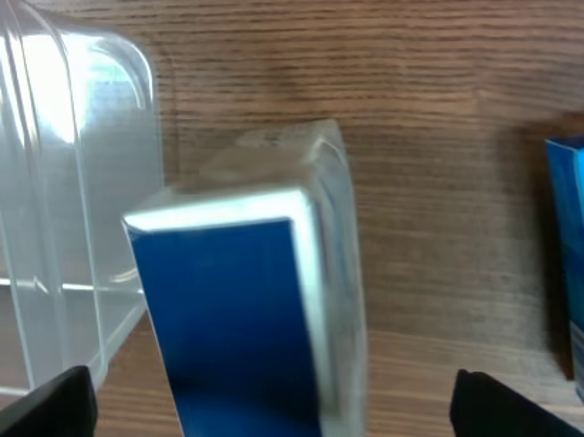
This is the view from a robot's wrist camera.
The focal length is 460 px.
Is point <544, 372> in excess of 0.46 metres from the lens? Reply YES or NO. NO
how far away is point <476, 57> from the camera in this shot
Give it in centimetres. 16 centimetres
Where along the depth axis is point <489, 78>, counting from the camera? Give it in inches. 6 inches
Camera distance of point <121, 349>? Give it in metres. 0.22 metres
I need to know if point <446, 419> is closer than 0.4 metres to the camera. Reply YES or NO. YES
